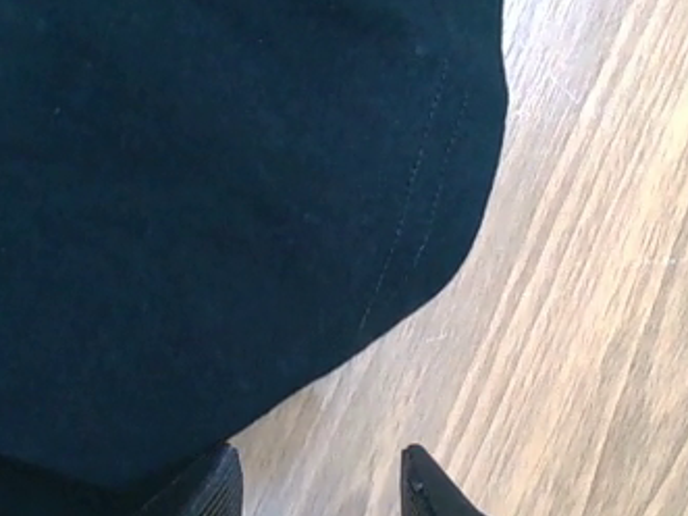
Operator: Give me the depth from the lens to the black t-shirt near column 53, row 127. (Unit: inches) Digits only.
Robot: 5.3
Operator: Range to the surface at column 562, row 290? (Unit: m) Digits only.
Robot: 0.193
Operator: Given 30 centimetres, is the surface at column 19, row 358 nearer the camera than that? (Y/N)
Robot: Y.
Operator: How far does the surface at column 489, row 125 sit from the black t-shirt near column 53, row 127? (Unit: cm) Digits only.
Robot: 7.8
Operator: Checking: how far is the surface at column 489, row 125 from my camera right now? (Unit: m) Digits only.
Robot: 0.157
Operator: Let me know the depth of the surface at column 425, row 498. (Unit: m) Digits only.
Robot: 0.112
